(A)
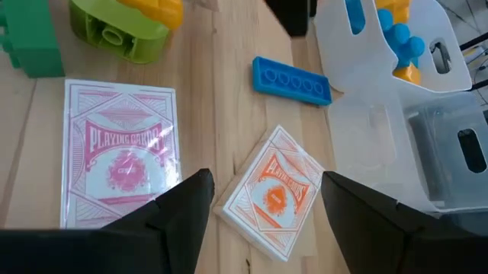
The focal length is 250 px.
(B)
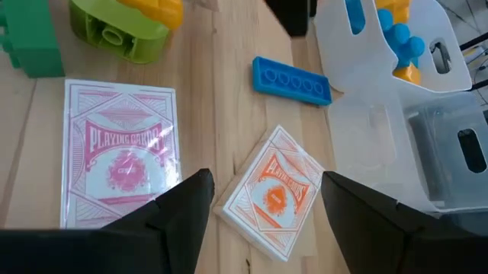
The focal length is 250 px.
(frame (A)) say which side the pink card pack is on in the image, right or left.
left

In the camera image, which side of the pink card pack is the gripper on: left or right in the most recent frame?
right

